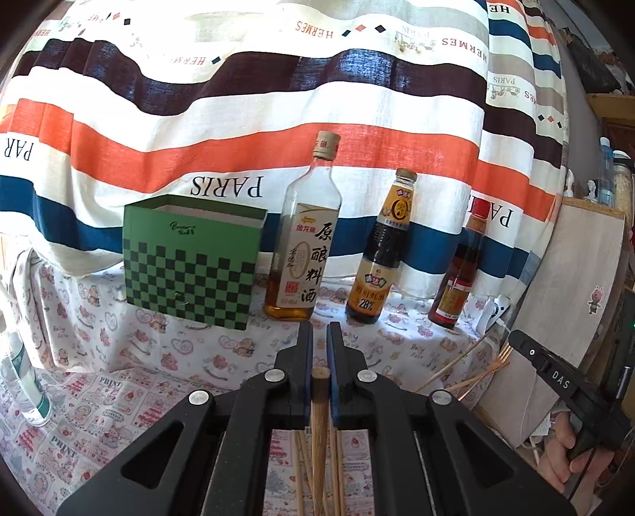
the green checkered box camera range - 241 mm.
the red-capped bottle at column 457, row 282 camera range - 393 mm.
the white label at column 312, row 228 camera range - 292 mm.
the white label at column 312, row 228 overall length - 136 mm.
